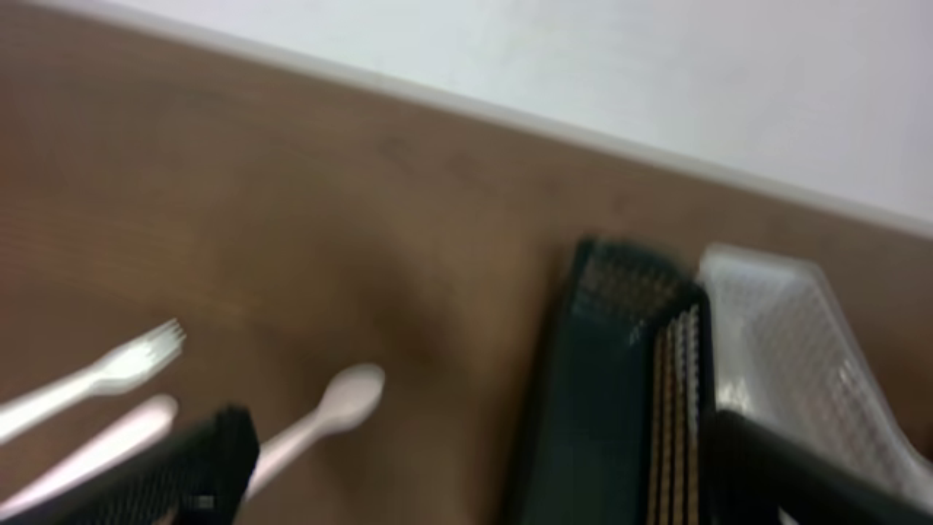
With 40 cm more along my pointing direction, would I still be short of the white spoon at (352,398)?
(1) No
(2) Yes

(1) No

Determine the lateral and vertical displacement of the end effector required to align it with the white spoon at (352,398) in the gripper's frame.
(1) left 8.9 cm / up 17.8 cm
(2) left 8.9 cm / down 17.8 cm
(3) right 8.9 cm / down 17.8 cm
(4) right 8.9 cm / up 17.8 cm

(2) left 8.9 cm / down 17.8 cm

